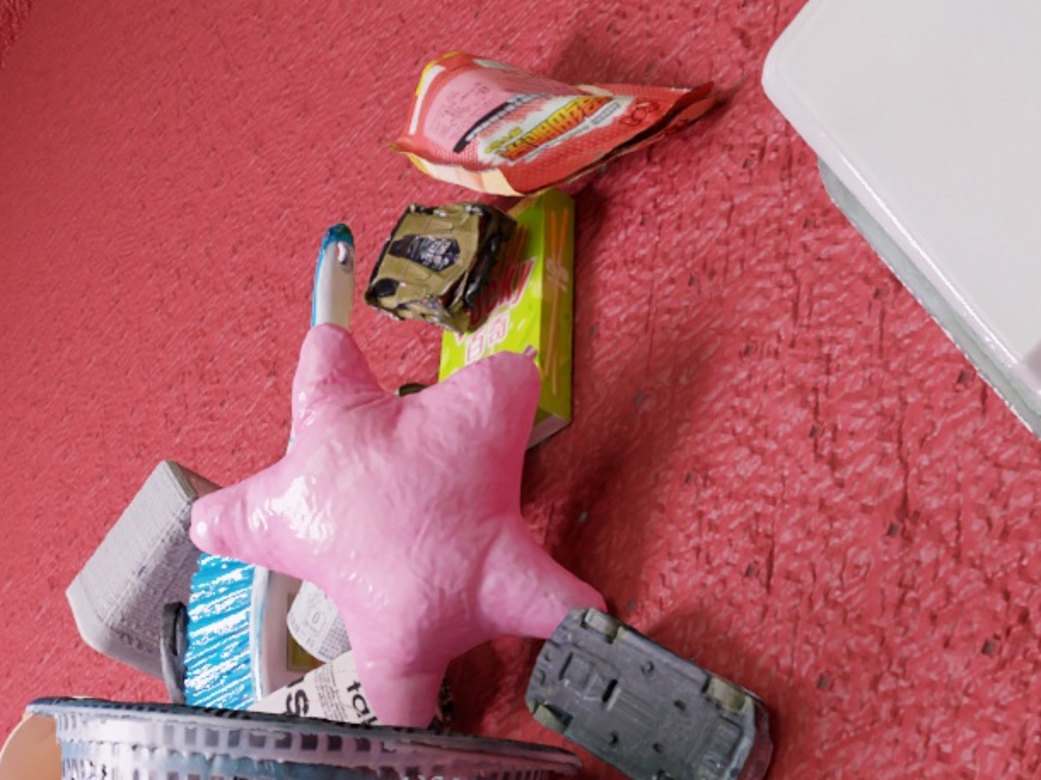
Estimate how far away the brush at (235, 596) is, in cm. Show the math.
Opposite edges: (335, 224), (350, 722)
Physical span parallel to the image plane: about 28.9 cm
Apparent span = sqrt((350 - 335)^2 + (722 - 224)^2) = 498 px
Focal length: about 1570 px
Distance from the camera = focal length * physical span / apparent span = 1570 * 28.9 / 498 = 91.1 cm
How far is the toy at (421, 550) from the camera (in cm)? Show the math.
Opposite edges: (311, 328), (602, 608)
Physical span parallel to the image plane: about 18.5 cm
Apparent span = sqrt((602 - 311)^2 + (608 - 328)^2) = 404 px
Distance from the camera = focal length * physical span / apparent span = 1570 * 18.5 / 404 = 71.9 cm
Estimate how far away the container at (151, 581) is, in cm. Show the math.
Opposite edges: (178, 463), (108, 657)
Physical span parallel to the image plane: about 13.3 cm
Apparent span = sqrt((178 - 108)^2 + (657 - 463)^2) = 206 px
Distance from the camera = focal length * physical span / apparent span = 1570 * 13.3 / 206 = 101.4 cm
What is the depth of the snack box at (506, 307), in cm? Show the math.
Opposite edges: (533, 195), (530, 447)
Physical span parallel to the image plane: about 13.6 cm
Apparent span = sqrt((533 - 530)^2 + (447 - 195)^2) = 252 px
Distance from the camera = focal length * physical span / apparent span = 1570 * 13.6 / 252 = 84.7 cm
